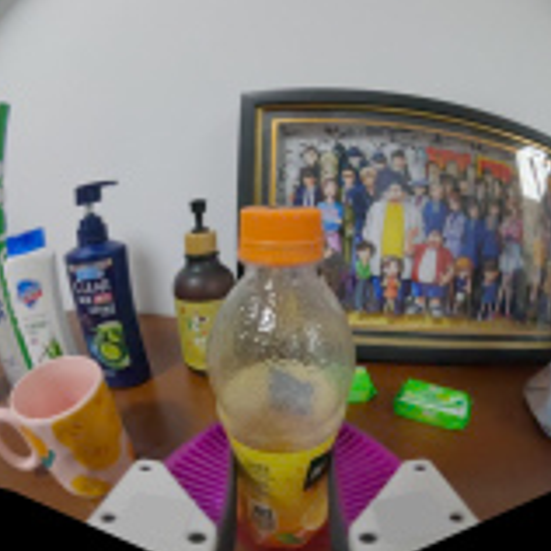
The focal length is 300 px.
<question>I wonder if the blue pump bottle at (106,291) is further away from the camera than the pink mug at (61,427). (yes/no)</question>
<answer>Yes</answer>
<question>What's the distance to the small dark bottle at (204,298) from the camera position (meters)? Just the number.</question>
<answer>0.33</answer>
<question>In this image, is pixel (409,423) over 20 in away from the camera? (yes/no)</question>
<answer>No</answer>
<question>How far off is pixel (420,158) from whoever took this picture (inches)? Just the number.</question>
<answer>14</answer>
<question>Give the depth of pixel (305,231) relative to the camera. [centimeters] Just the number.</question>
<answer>9</answer>
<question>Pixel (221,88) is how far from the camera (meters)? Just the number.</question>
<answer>0.42</answer>
